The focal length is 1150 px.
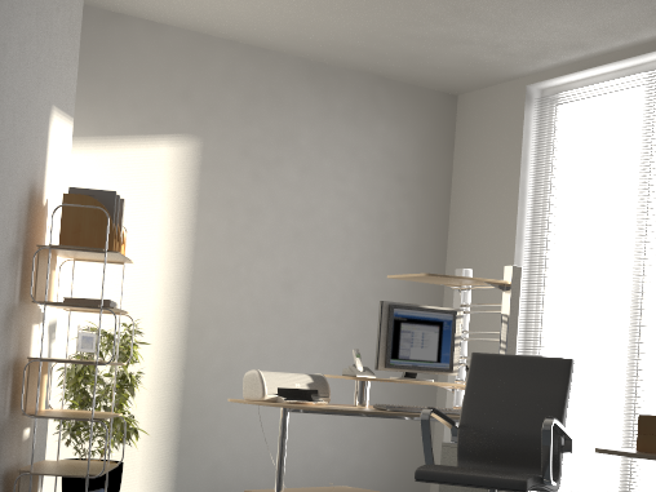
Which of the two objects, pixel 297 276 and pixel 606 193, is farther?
pixel 297 276

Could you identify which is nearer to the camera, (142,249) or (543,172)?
(142,249)

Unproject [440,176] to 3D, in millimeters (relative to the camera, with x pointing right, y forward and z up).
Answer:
(825, 8358, 507)

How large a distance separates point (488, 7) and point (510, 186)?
1.67 metres

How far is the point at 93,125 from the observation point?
23.4ft

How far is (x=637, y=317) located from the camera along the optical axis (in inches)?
267

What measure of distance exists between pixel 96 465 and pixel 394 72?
369 cm

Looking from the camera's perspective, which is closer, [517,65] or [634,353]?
[634,353]

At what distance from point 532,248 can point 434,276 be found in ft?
5.44

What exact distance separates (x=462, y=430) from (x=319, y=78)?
3.48 meters

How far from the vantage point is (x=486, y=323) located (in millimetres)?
7832

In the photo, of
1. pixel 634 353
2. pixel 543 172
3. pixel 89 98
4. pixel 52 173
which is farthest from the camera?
pixel 543 172

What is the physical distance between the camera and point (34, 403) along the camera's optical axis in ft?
17.6

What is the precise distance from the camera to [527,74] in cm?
772

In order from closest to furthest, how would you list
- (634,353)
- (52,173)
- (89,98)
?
(52,173), (634,353), (89,98)

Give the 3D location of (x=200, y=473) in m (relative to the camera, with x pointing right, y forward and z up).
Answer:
(-0.81, 7.32, -1.45)

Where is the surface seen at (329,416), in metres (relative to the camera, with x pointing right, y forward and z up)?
(0.01, 7.80, -1.16)

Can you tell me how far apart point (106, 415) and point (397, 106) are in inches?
142

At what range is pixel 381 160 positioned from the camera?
8.12m

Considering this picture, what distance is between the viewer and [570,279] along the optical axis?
7262 millimetres

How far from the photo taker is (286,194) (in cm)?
773

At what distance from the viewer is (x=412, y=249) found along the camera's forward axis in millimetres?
8205

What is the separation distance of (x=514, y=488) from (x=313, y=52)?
13.1 feet
